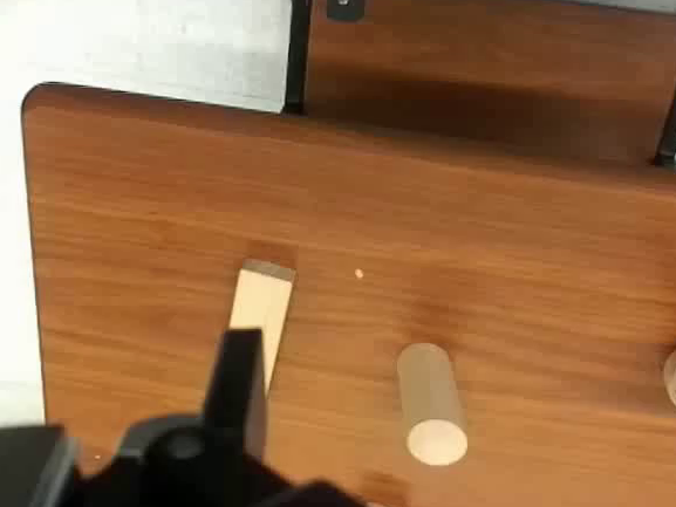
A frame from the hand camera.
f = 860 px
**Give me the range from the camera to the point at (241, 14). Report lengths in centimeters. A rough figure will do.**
Its depth is about 119 cm.

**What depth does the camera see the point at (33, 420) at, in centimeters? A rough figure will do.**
It's about 161 cm away.

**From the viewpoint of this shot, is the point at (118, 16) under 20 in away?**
no

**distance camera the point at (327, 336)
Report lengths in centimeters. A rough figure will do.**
It's 50 cm away.

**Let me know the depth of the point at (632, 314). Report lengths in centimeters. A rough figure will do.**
About 46 cm.

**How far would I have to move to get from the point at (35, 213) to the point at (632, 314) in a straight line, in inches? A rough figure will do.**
~13 in

